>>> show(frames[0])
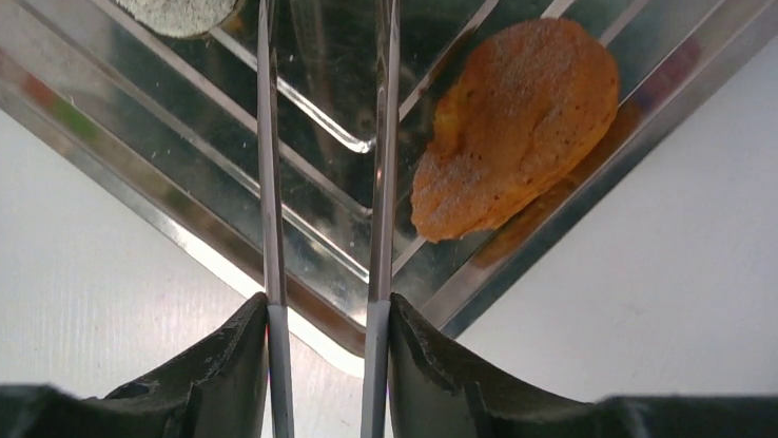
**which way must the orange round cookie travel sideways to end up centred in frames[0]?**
left

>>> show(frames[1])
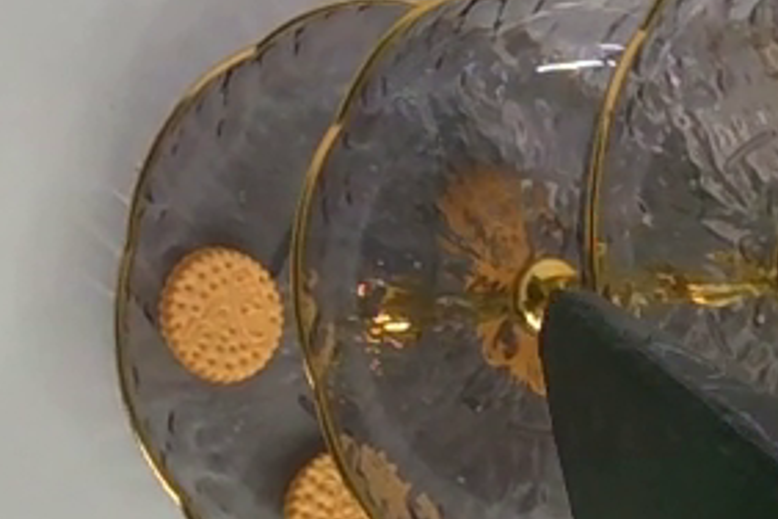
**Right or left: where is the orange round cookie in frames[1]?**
left

